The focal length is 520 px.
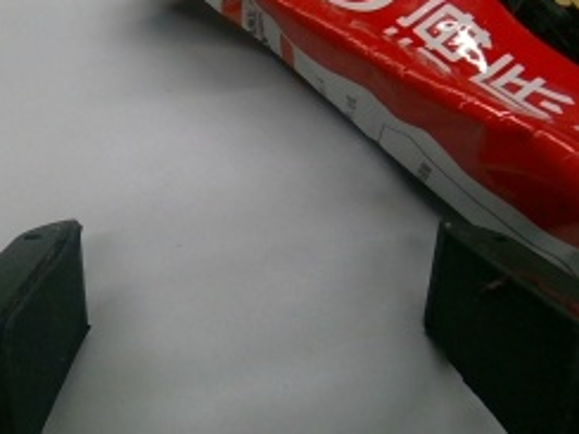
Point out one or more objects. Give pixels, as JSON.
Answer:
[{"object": "red-and-black noodle bag", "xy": [508, 93]}]

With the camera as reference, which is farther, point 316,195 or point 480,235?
point 316,195

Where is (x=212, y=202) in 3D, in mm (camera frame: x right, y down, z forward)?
(-19, -3, 121)

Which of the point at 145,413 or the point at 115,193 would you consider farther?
the point at 115,193

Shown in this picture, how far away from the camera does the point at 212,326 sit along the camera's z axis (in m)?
0.107

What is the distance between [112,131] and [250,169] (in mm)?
37

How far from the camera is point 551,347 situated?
7.2 cm

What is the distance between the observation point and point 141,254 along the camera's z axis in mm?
113

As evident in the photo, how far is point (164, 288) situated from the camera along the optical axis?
11.0 cm

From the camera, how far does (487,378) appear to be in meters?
0.085

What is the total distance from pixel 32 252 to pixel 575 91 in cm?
11.1

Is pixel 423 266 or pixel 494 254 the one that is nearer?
pixel 494 254

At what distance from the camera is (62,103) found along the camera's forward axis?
130 mm

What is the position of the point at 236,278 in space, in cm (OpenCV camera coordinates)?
(-1.2, 1.4, 11.3)

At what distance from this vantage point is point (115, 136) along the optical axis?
127mm

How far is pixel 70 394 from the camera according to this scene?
0.097 m

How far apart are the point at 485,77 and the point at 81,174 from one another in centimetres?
9.3
